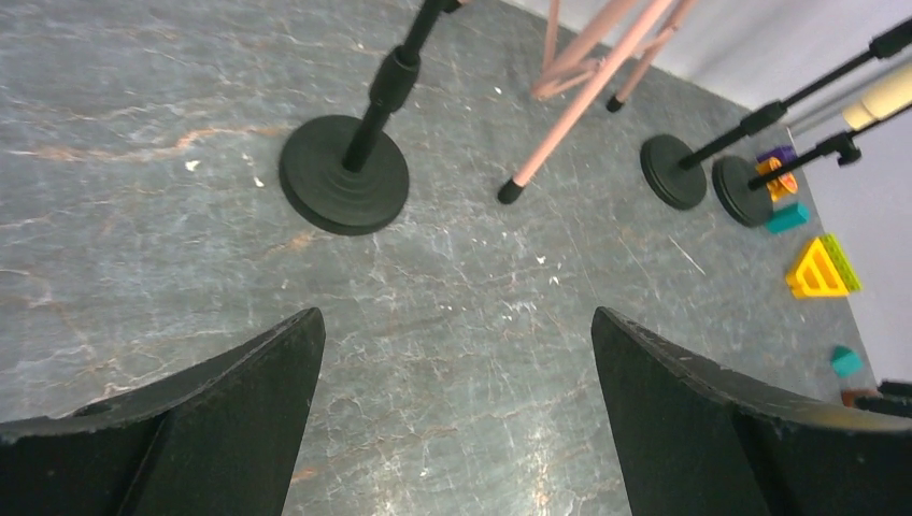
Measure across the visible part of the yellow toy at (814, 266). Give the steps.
Actual size ≈ 7.9 cm
Opposite edges: (804, 247), (830, 295)
Size in the image = √((830 - 804)² + (295 - 247)²) = 55 px
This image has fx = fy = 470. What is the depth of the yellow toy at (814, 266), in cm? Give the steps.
Depth = focal length × actual size / size in the image = 470 × 7.9 / 55 = 67.5 cm
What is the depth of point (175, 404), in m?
0.075
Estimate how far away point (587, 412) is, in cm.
43.1
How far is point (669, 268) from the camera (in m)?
0.554
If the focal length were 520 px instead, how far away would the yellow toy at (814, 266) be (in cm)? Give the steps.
Depth = focal length × actual size / size in the image = 520 × 7.9 / 55 = 74.7 cm
